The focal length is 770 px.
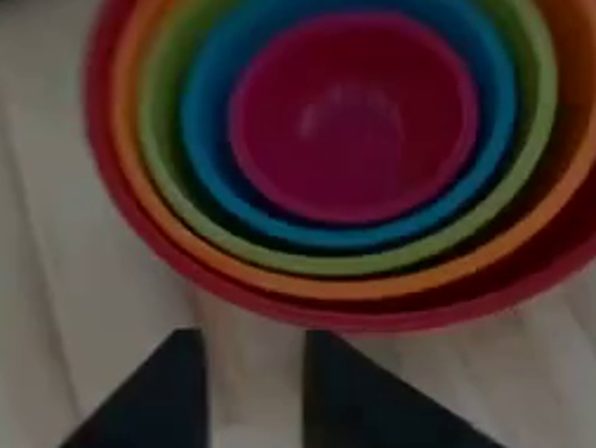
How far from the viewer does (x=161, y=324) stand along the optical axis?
1.302ft

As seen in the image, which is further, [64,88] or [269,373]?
[64,88]

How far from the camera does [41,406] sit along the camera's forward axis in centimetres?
38.5

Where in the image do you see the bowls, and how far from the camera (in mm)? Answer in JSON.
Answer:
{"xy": [392, 64], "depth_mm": 390}

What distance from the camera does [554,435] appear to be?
0.368m

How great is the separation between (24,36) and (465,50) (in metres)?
0.271

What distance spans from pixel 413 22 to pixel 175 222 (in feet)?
0.521

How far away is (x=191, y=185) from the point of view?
34.3 cm

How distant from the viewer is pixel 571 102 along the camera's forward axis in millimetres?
326

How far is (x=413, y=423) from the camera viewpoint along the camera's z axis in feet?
0.260

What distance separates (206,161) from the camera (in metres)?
0.345

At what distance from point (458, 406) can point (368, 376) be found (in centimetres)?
29.8

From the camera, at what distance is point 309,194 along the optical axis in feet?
1.184

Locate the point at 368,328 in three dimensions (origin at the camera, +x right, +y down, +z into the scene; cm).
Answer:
(2.5, 3.9, 28.9)

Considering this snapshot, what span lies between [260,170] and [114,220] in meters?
0.107

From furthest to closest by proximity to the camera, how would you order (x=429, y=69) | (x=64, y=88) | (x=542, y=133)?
(x=64, y=88) → (x=429, y=69) → (x=542, y=133)

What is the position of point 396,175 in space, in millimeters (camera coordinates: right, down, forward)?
(44, -22, 364)
